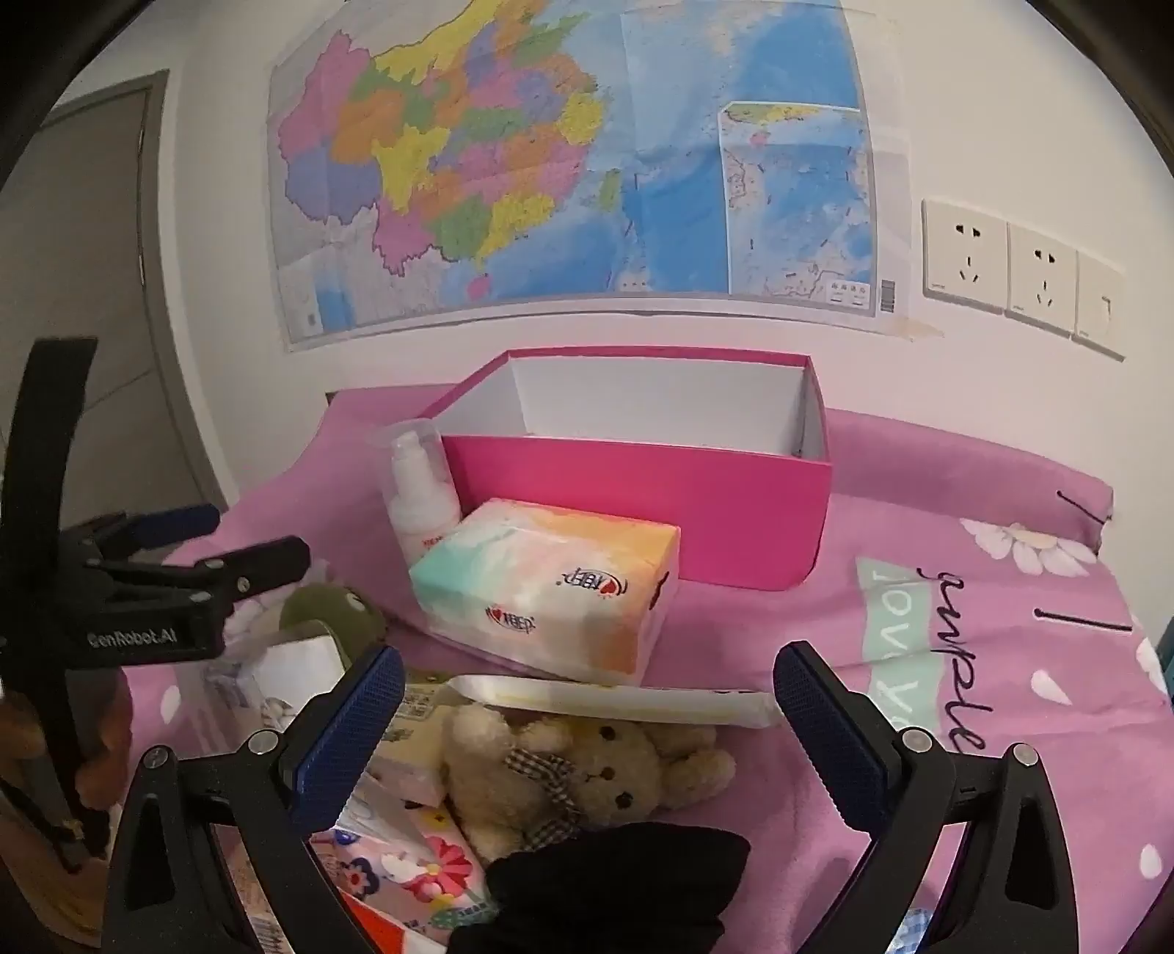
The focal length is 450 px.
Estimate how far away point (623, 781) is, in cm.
14.8
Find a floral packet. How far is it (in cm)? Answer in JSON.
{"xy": [411, 873], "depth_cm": 11.4}
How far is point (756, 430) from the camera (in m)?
0.376
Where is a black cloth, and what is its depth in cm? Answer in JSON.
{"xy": [624, 880], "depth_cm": 10.9}
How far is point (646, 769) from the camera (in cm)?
15.2
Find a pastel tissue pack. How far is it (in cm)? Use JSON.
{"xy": [550, 587], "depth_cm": 20.6}
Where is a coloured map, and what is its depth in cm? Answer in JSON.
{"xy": [572, 161], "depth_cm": 33.3}
